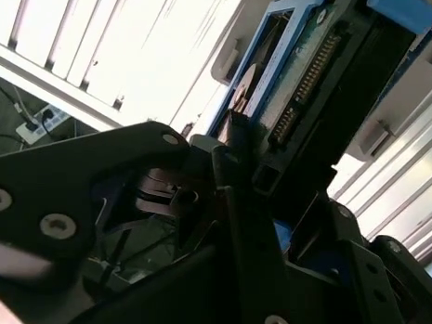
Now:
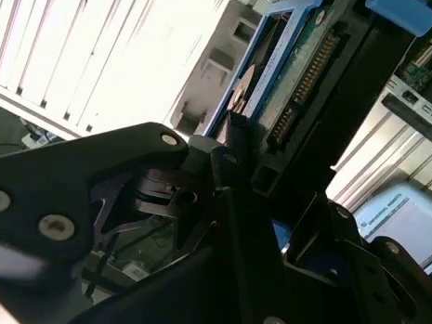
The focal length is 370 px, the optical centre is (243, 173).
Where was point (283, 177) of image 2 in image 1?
moved
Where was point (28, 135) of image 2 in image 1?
[23, 124]
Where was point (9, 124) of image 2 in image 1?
[3, 112]
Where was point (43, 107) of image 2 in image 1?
[13, 49]
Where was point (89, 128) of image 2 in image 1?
[85, 85]
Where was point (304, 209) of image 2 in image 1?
moved
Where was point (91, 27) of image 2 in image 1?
out of view
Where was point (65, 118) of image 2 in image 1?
[48, 68]
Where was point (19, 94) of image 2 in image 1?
out of view
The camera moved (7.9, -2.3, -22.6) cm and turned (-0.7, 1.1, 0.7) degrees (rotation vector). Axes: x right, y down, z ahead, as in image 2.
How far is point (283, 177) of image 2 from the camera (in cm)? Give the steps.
Match in image 1: it moved, so can't triangulate
Depth ≈ 12.3 cm
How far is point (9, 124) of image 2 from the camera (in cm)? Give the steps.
Match in image 1: (3, 112)
Lens distortion: small
With the camera's turn undone = (3, 112) rotated by (0.7, -1.1, -0.7) degrees = (-9, 110)
Parallax in x = -9 - 9 = -18 px
Pixels from centre = -9 - 243 = -252 px
Depth = (focal length × move right - pixels from centre × move ahead) / parallax = (370 × 7.9 - (-252) × (-22.6)) / (-18) = (2923 - 5695.2) / (-18) = -2772.2 / (-18) = 154.0 cm
